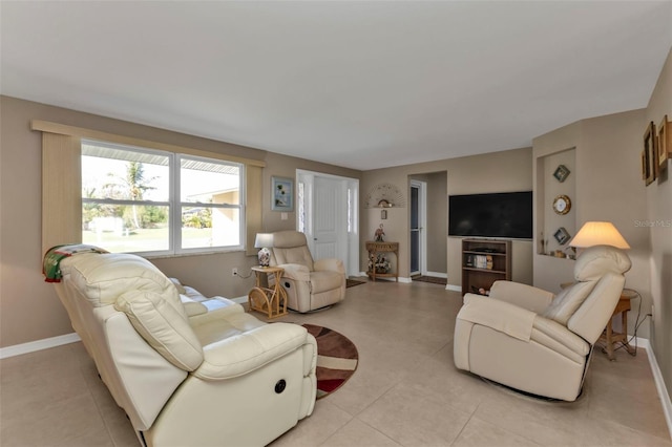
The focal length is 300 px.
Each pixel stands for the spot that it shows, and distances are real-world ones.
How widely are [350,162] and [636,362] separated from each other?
14.6 ft

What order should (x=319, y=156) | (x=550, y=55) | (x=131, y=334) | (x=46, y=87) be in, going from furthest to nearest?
(x=319, y=156)
(x=46, y=87)
(x=550, y=55)
(x=131, y=334)

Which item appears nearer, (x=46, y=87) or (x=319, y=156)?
(x=46, y=87)

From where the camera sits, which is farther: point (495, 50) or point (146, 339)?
point (495, 50)

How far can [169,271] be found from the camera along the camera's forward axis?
365 cm

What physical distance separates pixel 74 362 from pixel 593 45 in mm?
4534

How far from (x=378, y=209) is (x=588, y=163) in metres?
3.62

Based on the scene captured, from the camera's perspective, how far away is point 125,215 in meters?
3.36

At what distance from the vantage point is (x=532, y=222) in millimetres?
4168

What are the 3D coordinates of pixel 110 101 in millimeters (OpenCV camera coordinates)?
(-2070, -1124, 2762)

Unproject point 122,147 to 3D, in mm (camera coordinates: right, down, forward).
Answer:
(-2358, -840, 3316)

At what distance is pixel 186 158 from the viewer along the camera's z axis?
385 centimetres

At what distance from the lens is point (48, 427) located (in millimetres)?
1756

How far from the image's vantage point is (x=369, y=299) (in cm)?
457

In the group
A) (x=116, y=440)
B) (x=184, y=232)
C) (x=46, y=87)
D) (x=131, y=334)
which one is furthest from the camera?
(x=184, y=232)

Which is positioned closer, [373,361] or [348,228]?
[373,361]

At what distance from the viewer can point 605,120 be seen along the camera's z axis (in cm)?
305

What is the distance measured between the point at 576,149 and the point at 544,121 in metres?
0.46

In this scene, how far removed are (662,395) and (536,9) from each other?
260cm

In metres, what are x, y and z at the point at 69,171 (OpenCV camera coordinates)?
(-2.61, -0.51, 2.94)

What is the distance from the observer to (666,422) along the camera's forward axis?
5.92ft

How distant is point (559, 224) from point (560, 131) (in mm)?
1110

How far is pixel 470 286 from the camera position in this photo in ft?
16.1
